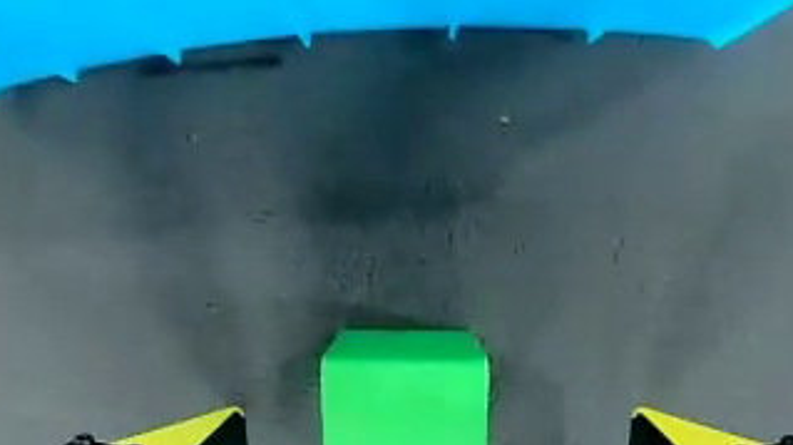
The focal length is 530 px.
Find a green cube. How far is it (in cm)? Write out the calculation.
Position in the image: (403, 396)
Opposite edges: (324, 418), (488, 418)
Span in pixels = 488 − 324 = 164 px
Actual span ≈ 2.9 cm
Distance = focal length × actual span / span in pixels = 530 × 2.9 / 164 = 9.4 cm
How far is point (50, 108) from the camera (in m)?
0.112
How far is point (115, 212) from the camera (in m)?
0.114
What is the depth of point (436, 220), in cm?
11.9
